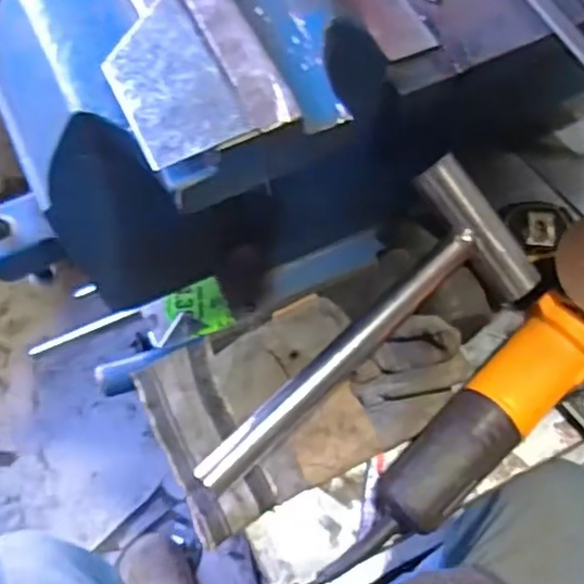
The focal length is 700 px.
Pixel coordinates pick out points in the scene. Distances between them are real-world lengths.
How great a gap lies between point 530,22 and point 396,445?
0.31 meters

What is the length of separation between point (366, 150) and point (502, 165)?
0.20 m

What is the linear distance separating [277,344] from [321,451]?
89 millimetres

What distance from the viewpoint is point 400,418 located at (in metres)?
0.53

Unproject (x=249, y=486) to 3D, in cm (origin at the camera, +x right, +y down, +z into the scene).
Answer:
(-3.1, 14.8, 51.7)

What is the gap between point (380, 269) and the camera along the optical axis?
550 millimetres

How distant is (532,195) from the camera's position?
2.196ft

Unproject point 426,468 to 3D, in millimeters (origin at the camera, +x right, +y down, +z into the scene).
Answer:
(95, 125, 476)

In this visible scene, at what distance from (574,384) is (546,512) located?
0.12 m

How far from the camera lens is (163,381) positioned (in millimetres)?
550

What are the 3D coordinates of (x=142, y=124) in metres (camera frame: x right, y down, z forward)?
(-0.071, -0.079, 0.358)

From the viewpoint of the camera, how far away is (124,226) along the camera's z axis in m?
0.46

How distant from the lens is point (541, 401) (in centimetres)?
50.3

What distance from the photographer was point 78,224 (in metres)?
0.46

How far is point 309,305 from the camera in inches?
21.45

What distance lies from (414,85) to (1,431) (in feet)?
3.00

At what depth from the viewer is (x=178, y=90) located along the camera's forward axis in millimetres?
370
